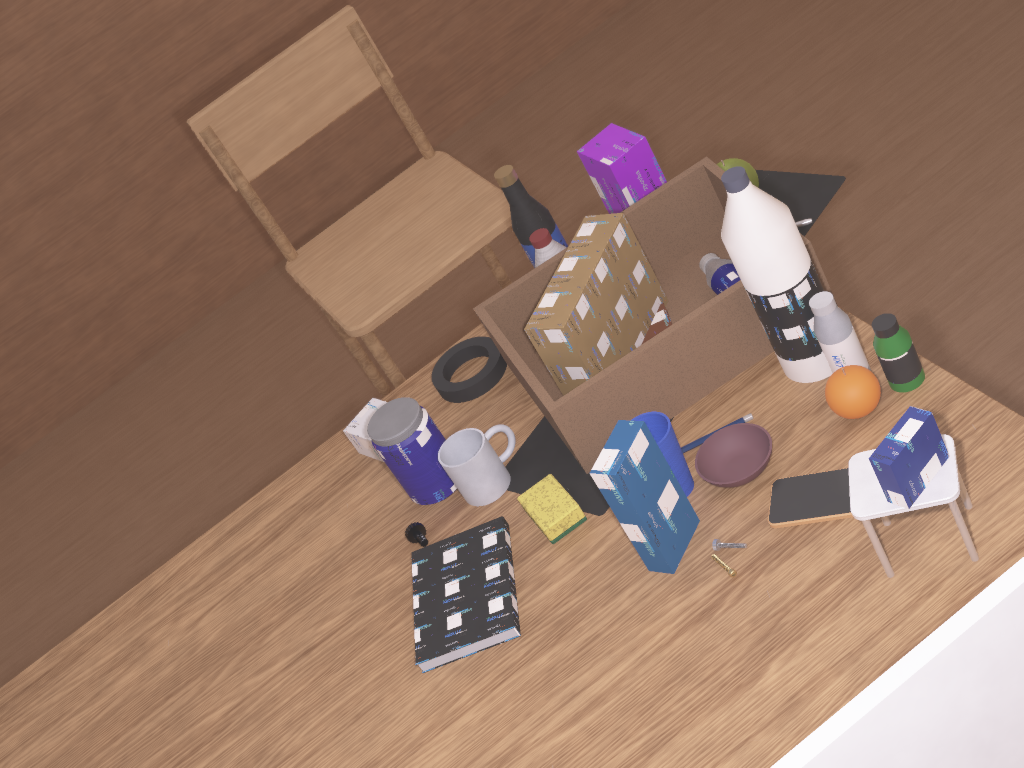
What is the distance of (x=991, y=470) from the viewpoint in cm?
179.5

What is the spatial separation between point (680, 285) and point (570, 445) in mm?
359

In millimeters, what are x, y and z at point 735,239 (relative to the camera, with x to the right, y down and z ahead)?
(267, -173, 1897)

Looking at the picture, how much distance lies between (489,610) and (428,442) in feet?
0.896

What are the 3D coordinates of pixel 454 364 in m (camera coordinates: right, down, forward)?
(-0.086, -0.029, 2.380)

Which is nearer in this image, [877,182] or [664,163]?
[877,182]

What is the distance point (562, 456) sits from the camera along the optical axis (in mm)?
2137

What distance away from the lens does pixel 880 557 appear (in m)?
1.729

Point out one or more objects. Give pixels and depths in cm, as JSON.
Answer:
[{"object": "sponge", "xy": [552, 508], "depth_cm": 202.7}, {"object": "box", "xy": [909, 457], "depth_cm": 163.5}]

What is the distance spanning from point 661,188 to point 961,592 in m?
0.807

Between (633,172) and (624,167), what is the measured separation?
1.9cm

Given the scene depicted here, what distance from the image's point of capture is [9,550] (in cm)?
401.1

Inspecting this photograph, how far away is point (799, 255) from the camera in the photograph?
6.291 feet

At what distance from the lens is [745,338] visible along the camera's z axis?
81.58 inches

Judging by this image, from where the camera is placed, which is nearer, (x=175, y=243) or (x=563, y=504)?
(x=563, y=504)

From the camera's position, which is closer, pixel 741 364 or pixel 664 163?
pixel 741 364

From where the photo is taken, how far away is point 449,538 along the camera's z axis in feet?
6.861

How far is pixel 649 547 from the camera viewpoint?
6.148 ft
